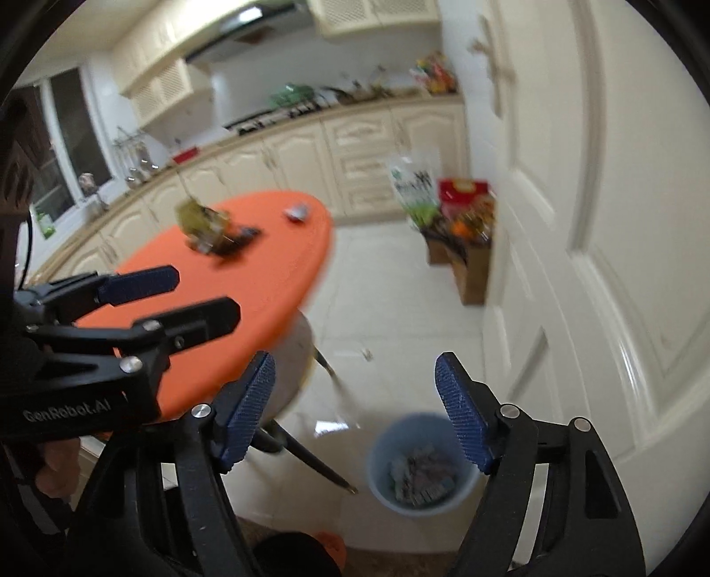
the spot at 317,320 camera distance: 1.273 m
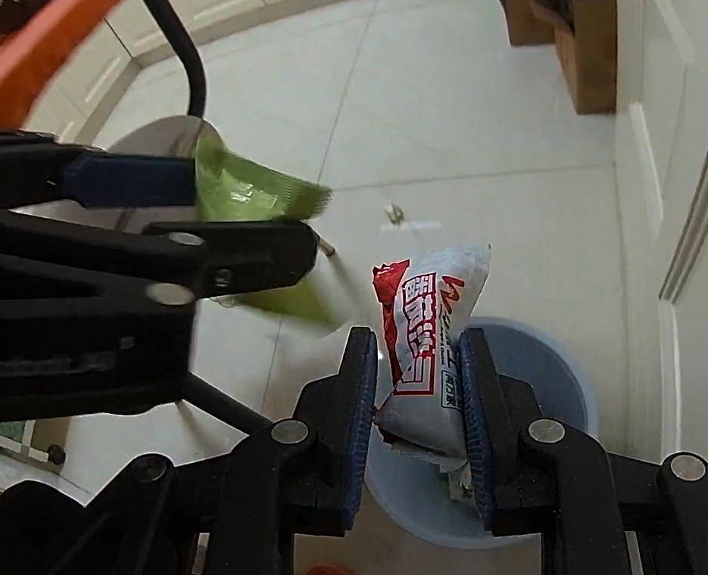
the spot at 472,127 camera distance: 1.020 m
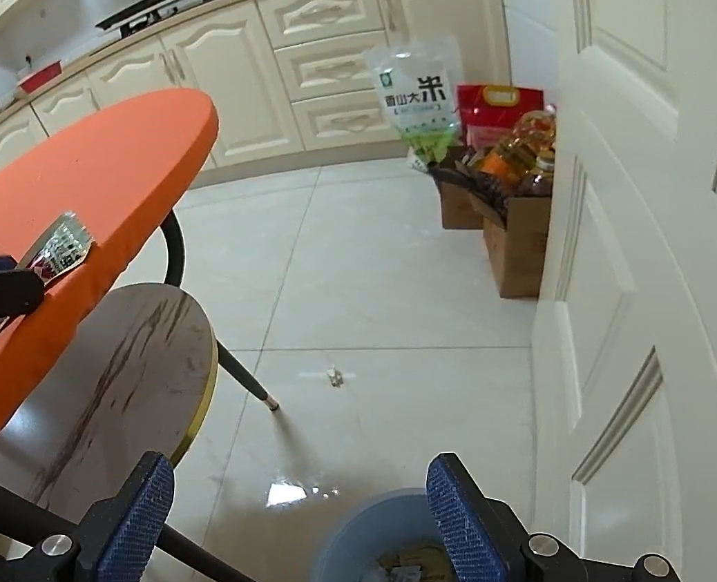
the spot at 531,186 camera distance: 0.888 m
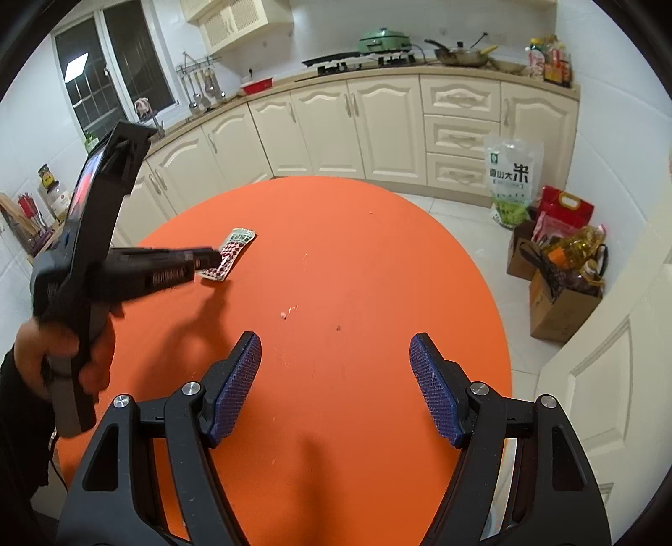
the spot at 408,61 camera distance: 1.150 m
